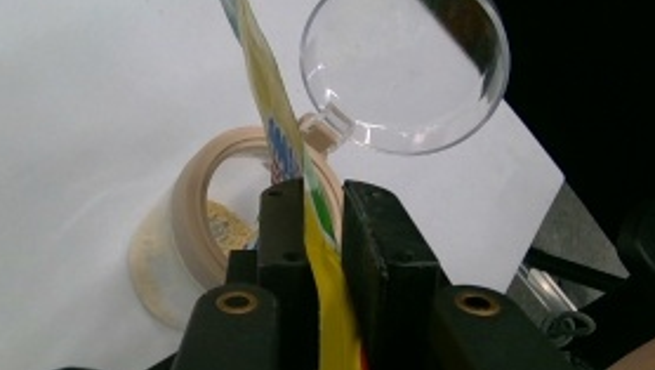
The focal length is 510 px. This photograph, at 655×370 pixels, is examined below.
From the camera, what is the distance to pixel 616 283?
129.7 centimetres

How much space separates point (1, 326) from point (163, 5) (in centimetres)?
22.3

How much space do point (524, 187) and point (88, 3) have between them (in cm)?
38.0

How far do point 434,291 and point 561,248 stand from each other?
5.422ft

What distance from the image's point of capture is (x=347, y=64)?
21.3cm

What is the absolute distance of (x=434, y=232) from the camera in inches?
15.71

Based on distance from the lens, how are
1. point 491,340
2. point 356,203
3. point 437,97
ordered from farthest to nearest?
point 437,97 → point 356,203 → point 491,340

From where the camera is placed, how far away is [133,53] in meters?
0.313

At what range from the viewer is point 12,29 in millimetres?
276

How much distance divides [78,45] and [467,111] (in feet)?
0.740

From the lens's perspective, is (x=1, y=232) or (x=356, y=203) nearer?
(x=356, y=203)

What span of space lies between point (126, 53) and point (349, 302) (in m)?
0.272

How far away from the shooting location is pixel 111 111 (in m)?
0.291

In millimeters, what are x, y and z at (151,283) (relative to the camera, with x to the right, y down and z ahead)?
(-93, 53, 261)

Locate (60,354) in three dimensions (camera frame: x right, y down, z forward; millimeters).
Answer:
(-131, 83, 232)

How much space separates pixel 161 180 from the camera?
0.962ft

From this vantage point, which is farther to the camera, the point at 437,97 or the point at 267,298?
the point at 437,97

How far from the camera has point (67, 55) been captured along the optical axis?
0.947 feet

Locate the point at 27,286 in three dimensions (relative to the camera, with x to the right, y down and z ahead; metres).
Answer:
(-0.148, 0.050, 0.235)

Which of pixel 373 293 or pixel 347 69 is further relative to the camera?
pixel 347 69

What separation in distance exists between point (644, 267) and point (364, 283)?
16.22 inches

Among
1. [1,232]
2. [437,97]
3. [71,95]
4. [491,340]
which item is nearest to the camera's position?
[491,340]

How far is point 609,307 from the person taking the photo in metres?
0.483
